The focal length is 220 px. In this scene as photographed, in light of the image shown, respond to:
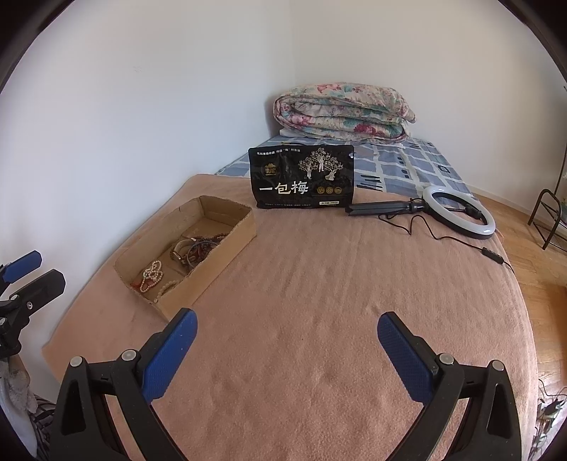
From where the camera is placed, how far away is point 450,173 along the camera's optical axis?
2.432 ft

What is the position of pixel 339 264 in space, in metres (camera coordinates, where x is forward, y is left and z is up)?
(0.374, -0.095, -0.032)

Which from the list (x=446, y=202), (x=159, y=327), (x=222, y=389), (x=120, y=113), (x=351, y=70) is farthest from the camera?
(x=351, y=70)

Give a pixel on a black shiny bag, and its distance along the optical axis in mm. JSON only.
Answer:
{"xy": [303, 177], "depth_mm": 479}

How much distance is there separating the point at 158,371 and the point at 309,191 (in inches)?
18.59

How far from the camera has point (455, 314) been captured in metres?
0.26

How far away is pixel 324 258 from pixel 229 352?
0.746 feet

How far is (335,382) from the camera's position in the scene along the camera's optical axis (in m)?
0.22

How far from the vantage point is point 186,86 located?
0.53 metres

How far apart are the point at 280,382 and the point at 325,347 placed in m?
0.07

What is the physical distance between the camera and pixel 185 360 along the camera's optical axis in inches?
9.98

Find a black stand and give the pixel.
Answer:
(457, 212)

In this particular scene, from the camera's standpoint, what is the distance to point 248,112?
902mm

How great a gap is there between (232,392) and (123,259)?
0.31 meters

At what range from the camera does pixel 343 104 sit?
0.91m

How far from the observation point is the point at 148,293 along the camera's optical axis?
337 millimetres

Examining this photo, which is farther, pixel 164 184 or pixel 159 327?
pixel 164 184

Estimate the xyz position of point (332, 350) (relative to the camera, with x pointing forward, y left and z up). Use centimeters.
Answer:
(25.8, -6.3, -13.6)

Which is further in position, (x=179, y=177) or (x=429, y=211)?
(x=179, y=177)
